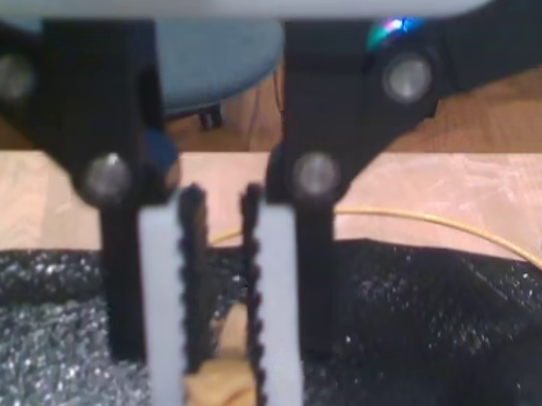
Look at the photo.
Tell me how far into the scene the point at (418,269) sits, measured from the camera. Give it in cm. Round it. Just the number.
52
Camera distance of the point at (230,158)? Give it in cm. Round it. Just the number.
68
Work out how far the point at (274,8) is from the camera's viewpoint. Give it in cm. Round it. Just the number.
10
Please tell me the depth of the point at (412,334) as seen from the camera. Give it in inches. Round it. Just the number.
19
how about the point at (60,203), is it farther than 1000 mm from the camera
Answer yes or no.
no
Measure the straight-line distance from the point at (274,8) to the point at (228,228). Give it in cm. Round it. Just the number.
53
